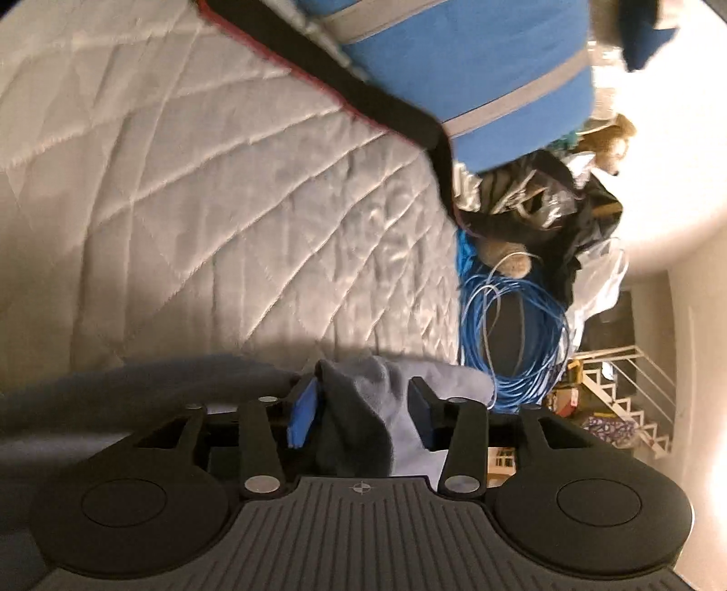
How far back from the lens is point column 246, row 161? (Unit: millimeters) 181
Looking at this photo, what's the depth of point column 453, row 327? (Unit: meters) 0.517
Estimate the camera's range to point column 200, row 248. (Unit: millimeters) 149
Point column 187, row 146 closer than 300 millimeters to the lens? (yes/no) yes
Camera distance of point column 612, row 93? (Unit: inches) 18.6
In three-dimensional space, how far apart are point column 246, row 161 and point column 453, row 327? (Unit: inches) 16.3
